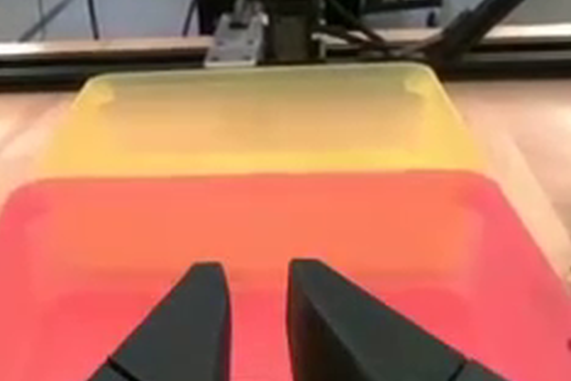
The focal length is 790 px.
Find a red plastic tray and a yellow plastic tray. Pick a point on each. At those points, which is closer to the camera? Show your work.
Red plastic tray: pixel (91, 247), depth ≈ 45.1 cm
Yellow plastic tray: pixel (286, 118), depth ≈ 59.5 cm
Comparison: 45.1 < 59.5
Answer: red plastic tray
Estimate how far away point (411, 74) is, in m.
0.587
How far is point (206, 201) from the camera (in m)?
0.436
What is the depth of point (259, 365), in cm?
38.8
